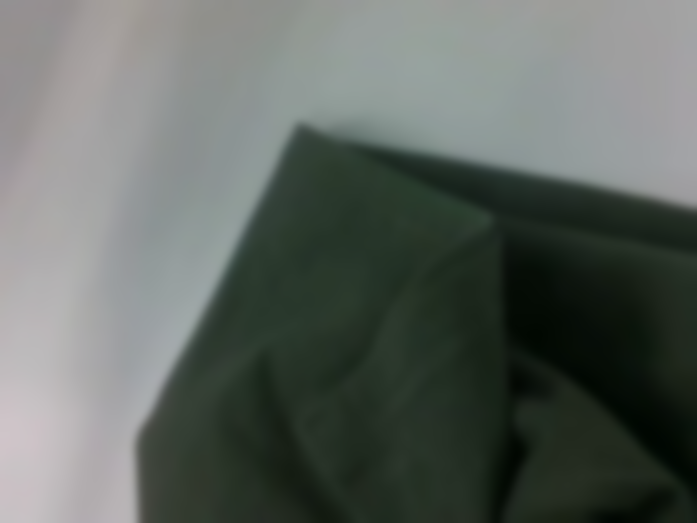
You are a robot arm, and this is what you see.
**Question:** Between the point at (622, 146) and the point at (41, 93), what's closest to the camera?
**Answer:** The point at (622, 146)

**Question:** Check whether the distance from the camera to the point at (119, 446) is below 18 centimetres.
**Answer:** No

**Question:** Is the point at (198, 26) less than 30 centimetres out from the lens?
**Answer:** No

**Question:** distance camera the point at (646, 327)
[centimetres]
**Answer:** 21.8 centimetres

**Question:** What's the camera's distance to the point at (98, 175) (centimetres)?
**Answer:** 46.9 centimetres

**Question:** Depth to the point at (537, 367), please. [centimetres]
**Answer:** 23.2 centimetres

